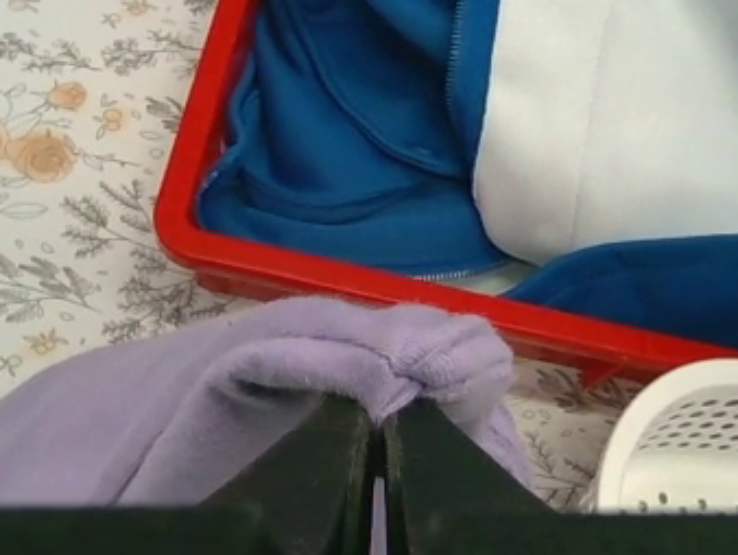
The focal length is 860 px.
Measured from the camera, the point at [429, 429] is 4 in away.
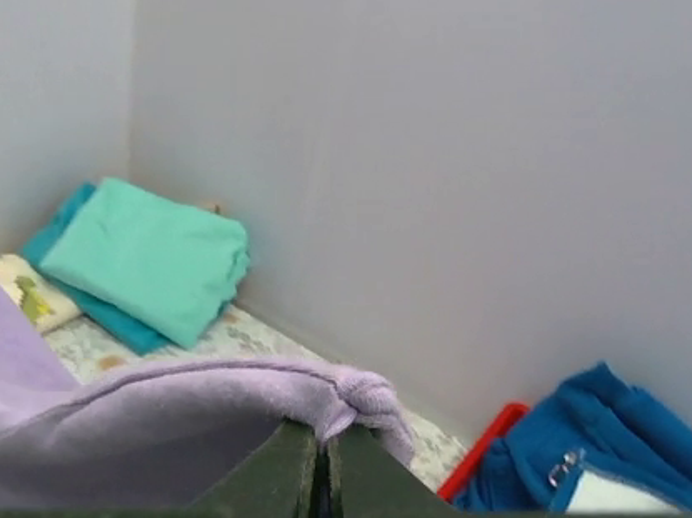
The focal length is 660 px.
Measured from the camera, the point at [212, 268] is 39 in away.
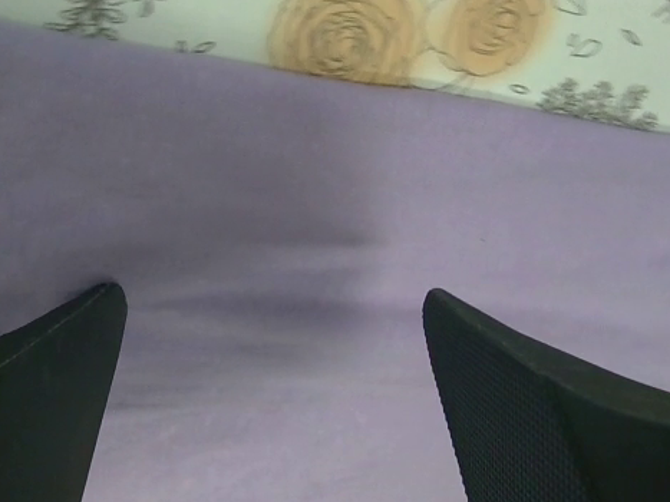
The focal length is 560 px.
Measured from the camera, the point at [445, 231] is 7 in away.
